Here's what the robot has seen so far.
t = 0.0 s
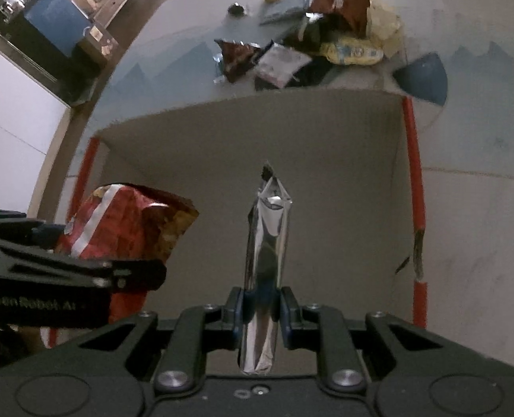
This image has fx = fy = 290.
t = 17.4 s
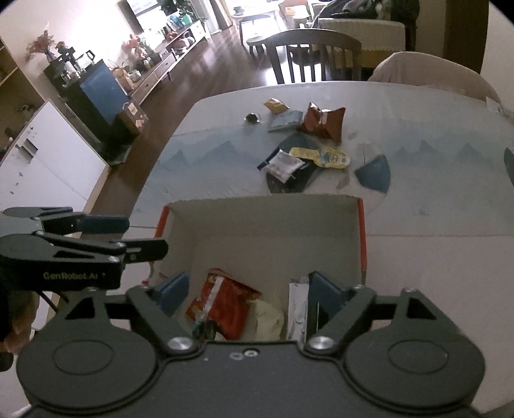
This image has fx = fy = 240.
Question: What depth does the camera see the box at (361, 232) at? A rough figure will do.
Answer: 0.25 m

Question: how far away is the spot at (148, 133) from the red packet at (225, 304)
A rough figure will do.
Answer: 2.29 m

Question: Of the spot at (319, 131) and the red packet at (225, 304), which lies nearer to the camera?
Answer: The red packet at (225, 304)

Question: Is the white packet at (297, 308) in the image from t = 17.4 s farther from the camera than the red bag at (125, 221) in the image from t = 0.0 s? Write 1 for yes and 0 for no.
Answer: 1

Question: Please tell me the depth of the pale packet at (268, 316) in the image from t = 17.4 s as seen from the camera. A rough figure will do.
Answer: 0.32 m

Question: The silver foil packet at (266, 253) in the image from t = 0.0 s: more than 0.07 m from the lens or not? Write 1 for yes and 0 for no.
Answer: 1

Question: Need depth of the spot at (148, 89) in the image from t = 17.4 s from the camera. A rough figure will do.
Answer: 2.29 m

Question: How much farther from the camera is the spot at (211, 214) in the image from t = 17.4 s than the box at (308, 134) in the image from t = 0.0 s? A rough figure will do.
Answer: 0.12 m

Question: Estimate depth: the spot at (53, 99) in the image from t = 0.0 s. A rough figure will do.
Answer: 1.63 m

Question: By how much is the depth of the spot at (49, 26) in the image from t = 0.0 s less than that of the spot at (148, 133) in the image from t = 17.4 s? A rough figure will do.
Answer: 0.73 m

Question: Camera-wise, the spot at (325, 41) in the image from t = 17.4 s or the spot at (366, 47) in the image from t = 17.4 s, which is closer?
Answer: The spot at (325, 41) in the image from t = 17.4 s

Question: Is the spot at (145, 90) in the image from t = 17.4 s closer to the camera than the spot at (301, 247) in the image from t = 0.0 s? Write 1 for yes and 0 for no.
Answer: 0

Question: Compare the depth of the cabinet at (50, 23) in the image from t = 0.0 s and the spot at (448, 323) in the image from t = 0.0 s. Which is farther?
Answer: The cabinet at (50, 23) in the image from t = 0.0 s

